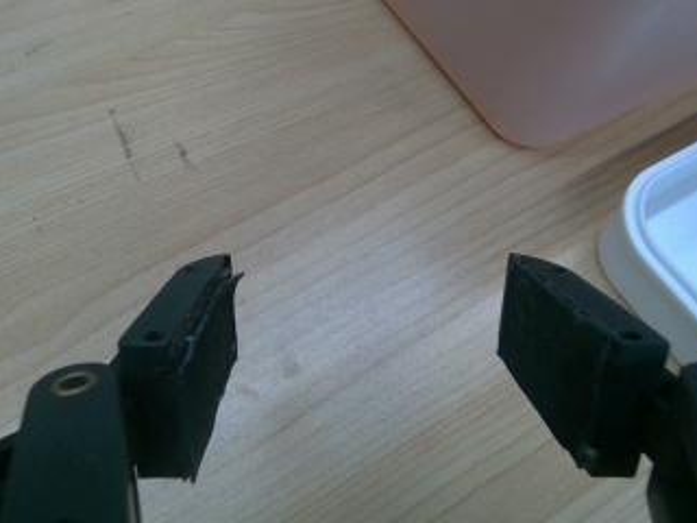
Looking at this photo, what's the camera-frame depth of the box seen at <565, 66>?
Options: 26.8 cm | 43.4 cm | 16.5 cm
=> 16.5 cm
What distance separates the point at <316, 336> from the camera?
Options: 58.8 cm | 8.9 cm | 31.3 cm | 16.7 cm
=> 16.7 cm
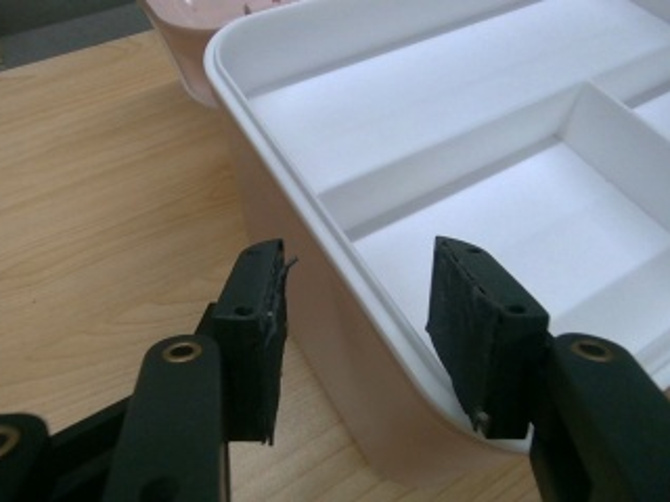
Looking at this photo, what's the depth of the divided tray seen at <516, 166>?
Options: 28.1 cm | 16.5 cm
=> 16.5 cm
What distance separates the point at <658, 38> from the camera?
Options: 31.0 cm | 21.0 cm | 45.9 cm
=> 21.0 cm
